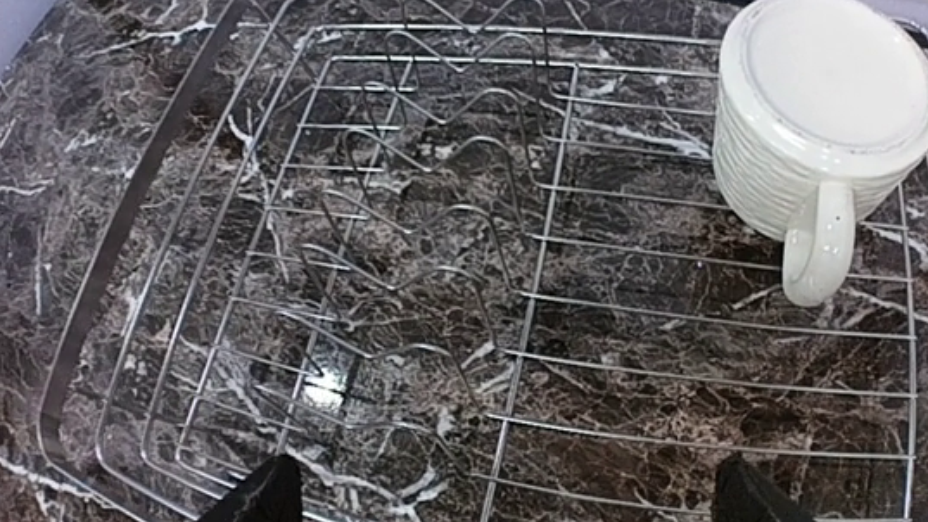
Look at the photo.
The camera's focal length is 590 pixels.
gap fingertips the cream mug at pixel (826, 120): 0.188 m
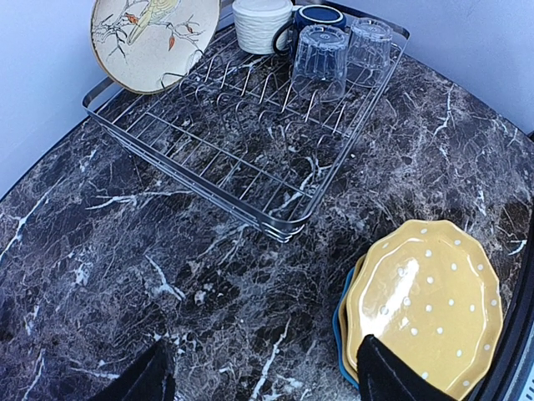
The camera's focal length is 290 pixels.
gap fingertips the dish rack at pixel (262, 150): 0.317 m
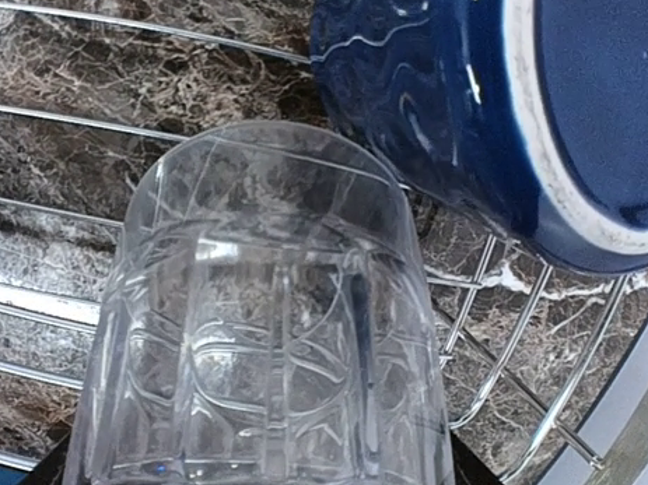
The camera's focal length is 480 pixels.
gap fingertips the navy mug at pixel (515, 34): 0.091 m
